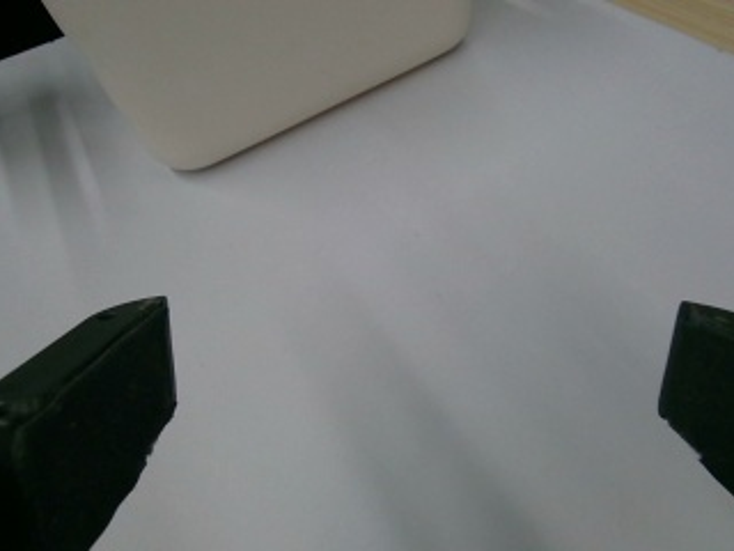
### How far apart, point to point, are the surface at x=352, y=421 and the surface at x=267, y=239? I need it in millimeters. Digits only.
118

### If I drew a straight line from the surface at x=42, y=83 to the surface at x=641, y=205, how long would it be? I need it in millimeters. Digits only.
472

### what depth is the surface at x=143, y=285 at
I need it in millimeters. Digits only.
273

### which one is more distant the surface at x=92, y=345 or the surface at x=618, y=205
surface at x=618, y=205

### What is the Euclidean distance between the surface at x=618, y=205 and the surface at x=92, y=345? I need it in millimeters. Digits only.
255

### How do the surface at x=352, y=421 and the surface at x=641, y=205 compare, which is closer to the camera?
surface at x=352, y=421

### What is the depth value of the surface at x=267, y=239? I need it in millimeters. Digits only.
280

